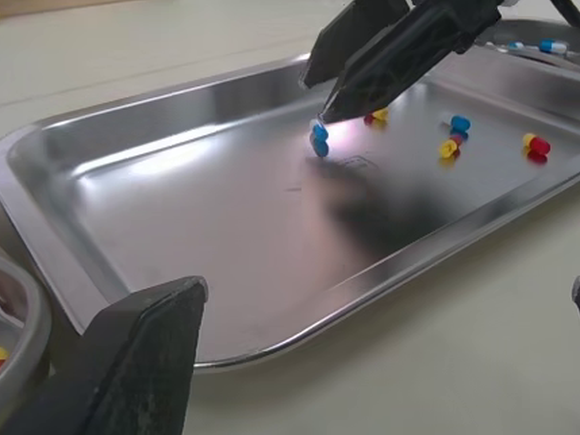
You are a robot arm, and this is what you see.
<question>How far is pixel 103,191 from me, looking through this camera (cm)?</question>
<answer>Around 26.9 centimetres</answer>
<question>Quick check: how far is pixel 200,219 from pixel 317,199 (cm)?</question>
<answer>Around 5.4 centimetres</answer>
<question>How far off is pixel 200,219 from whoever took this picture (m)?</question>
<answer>Around 0.243 metres</answer>
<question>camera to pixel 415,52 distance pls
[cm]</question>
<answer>Around 24.9 centimetres</answer>
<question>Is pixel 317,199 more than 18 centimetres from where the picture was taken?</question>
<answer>Yes</answer>
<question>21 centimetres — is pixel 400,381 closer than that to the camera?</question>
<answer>Yes</answer>
